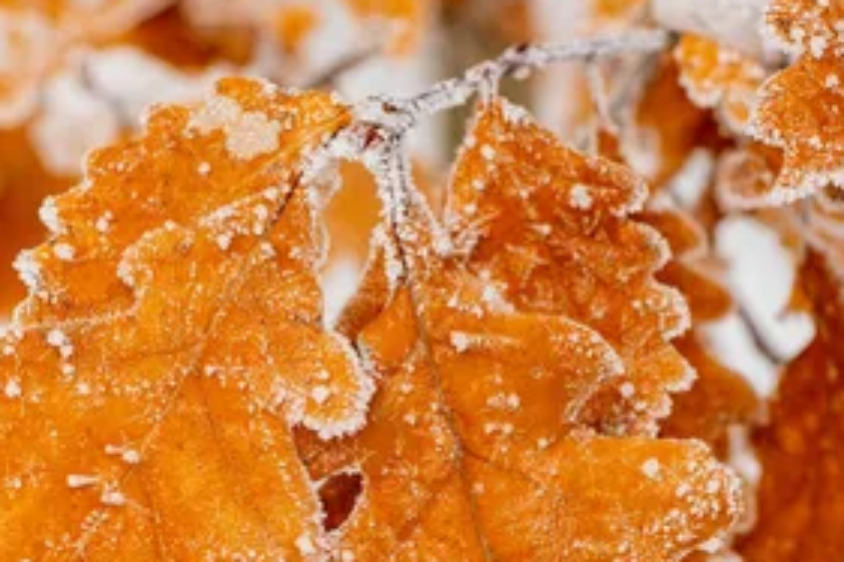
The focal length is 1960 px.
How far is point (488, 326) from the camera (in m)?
0.218
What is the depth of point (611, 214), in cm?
22.8
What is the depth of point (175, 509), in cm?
21.4
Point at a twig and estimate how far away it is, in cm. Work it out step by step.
Location: (500, 70)
Endpoints: (358, 118), (659, 28)
Span in pixels = sqrt((659 - 358)^2 + (118 - 28)^2) = 314 px
True span: about 3.6 cm
Depth = focal length * true span / span in pixels = 1960 * 3.6 / 314 = 22.5 cm
